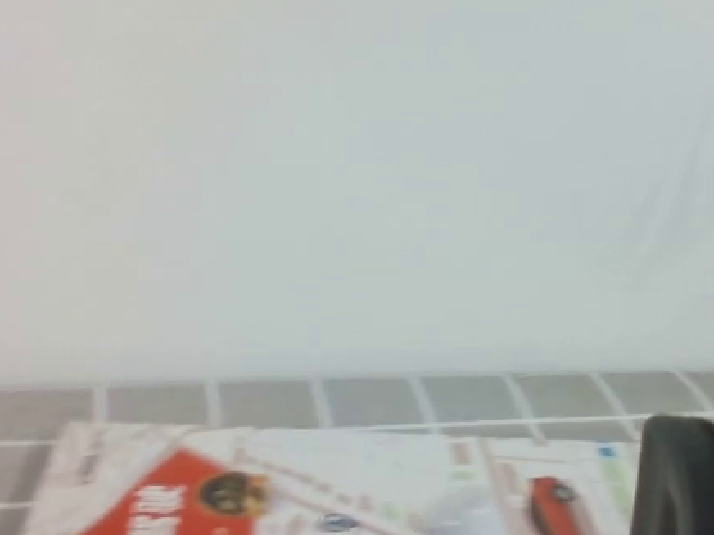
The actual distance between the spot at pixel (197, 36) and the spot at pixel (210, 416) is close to 0.171 m.
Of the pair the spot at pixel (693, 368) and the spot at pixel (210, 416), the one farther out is the spot at pixel (693, 368).
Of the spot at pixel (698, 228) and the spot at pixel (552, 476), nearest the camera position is the spot at pixel (552, 476).
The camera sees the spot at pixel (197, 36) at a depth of 0.410 m.
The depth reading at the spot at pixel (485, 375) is 0.515 m.
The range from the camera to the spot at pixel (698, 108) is 0.462 m.
